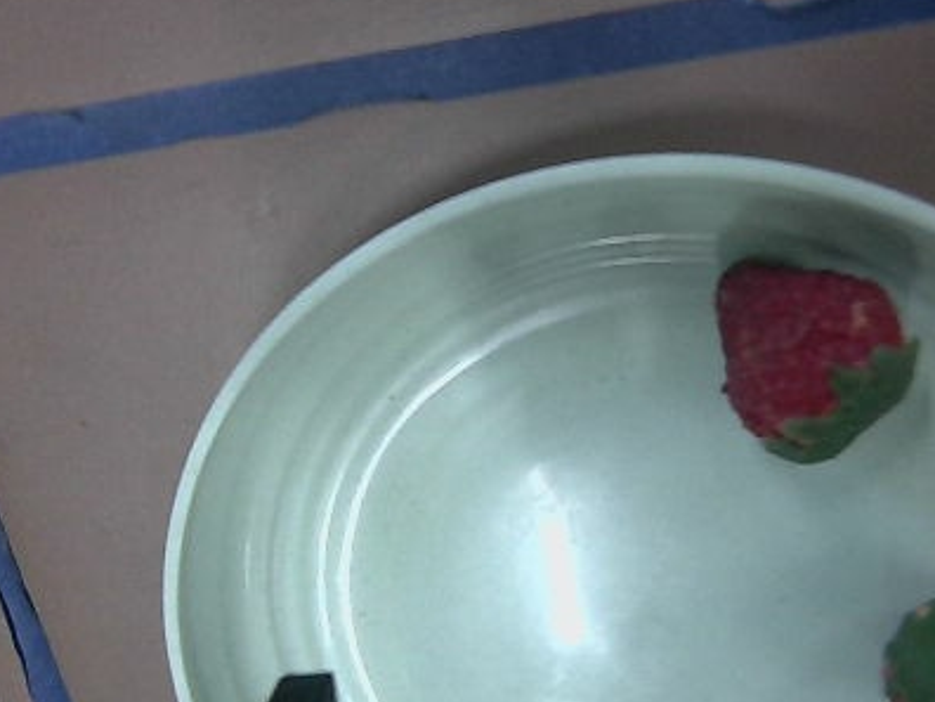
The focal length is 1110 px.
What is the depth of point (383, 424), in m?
0.211
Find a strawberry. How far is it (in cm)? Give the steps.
Position in the image: (818, 351)
Endpoints: (722, 350), (911, 383)
Apparent size = √((911 − 722)² + (383 − 350)²) = 192 px
Real size ≈ 3.1 cm
Depth = focal length × real size / apparent size = 1110 × 3.1 / 192 = 17.9 cm
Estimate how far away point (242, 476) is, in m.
0.211
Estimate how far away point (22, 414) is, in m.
0.232
